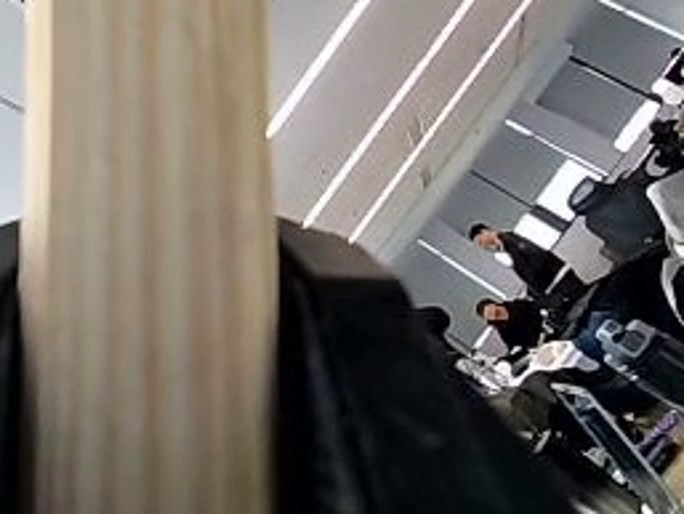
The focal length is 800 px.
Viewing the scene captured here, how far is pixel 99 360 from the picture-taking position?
0.217 ft

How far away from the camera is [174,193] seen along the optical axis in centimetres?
6.9

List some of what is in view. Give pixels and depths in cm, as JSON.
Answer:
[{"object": "long pale wooden stool leg", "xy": [142, 35], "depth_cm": 7.1}]

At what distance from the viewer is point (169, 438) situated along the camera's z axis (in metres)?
0.067

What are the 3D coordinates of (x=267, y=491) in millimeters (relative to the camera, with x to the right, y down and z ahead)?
(-6, 19, 68)

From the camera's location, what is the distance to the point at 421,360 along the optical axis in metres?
0.066

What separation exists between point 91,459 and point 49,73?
0.034 m

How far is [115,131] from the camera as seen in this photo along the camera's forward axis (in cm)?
6.9

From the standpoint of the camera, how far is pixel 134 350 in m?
0.067

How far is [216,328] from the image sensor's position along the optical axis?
6.9 cm

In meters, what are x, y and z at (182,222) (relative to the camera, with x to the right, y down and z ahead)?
(-0.014, -0.003, 0.069)

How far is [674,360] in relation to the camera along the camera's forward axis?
1.179 meters

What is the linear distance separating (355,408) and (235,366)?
0.013 metres
